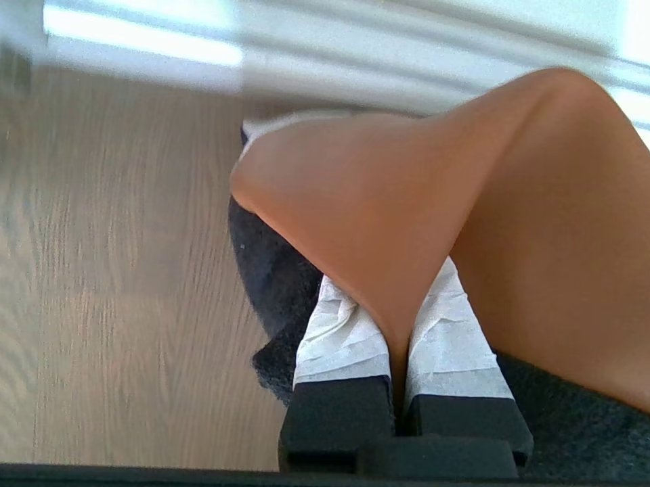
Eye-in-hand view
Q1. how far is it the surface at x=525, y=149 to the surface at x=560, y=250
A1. 0.034 m

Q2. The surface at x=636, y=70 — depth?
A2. 0.520 m

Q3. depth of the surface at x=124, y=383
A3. 0.510 m

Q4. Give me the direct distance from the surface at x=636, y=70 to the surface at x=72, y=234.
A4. 0.679 m

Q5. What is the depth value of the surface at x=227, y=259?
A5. 0.520 m

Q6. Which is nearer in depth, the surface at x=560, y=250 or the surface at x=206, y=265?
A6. the surface at x=560, y=250

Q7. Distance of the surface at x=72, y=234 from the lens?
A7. 0.477 m

